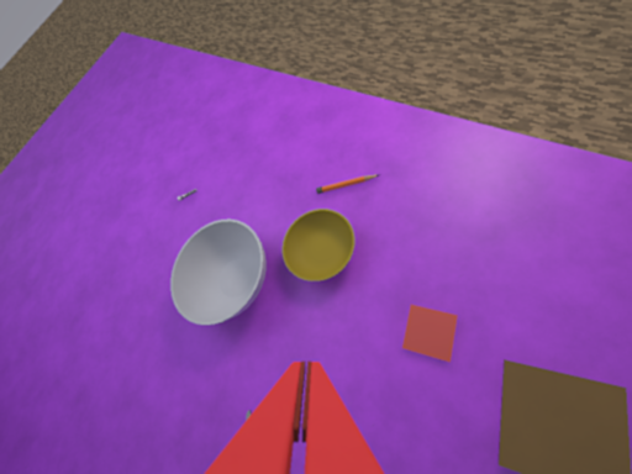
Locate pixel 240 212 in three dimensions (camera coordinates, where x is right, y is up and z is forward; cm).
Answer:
(-12.4, 3.9, 49.8)

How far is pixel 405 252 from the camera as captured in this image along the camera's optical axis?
0.381m

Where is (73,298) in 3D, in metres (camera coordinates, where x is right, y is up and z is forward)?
(-0.447, -0.113, 0.561)

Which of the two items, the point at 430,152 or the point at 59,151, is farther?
the point at 59,151

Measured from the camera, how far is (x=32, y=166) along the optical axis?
800 millimetres

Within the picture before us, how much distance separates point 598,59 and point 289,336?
4.511ft

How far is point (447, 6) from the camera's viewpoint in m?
1.340

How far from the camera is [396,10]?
1441mm

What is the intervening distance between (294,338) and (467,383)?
20.0 centimetres

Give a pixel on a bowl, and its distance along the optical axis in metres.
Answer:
(319, 245), 0.422 metres

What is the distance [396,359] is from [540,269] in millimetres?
182

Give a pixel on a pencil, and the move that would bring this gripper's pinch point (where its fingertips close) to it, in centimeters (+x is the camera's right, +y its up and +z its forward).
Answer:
(345, 183), offset (4.5, 12.6, 32.4)

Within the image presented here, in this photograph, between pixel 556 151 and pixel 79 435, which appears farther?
pixel 79 435

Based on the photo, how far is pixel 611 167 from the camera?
337 mm

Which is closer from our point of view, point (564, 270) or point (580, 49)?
point (564, 270)

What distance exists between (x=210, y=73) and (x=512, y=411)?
77.6 cm

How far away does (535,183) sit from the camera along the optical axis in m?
0.358

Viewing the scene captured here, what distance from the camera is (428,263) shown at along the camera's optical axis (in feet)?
1.203

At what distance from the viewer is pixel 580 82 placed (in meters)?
1.017

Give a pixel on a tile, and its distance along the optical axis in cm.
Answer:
[430, 332], 33.4 cm
